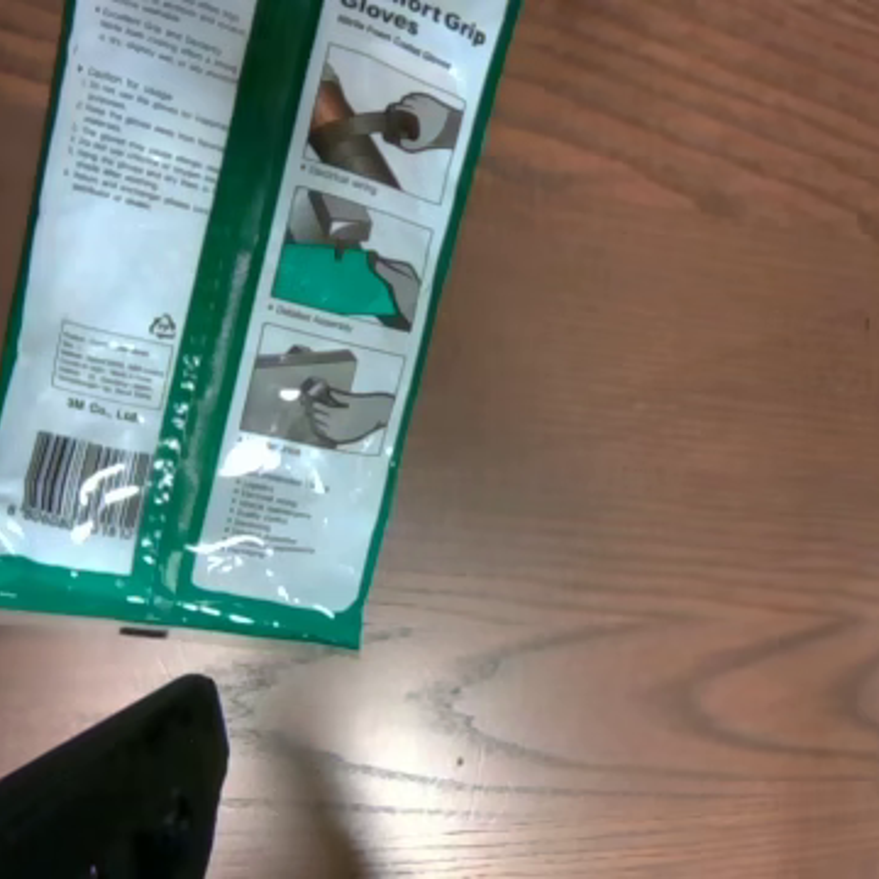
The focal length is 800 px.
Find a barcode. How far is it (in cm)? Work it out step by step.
Position in the image: (86, 477)
Edge pixels: (76, 528), (93, 442)
Apparent size = sqrt((93 - 76)^2 + (528 - 442)^2) = 88 px
True size ≈ 3.1 cm
Distance from the camera = focal length * true size / apparent size = 800 * 3.1 / 88 = 28.2 cm
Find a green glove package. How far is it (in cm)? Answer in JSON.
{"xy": [264, 130], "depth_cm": 26.1}
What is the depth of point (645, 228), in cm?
32.4
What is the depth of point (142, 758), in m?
0.077
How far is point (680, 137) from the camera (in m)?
0.320
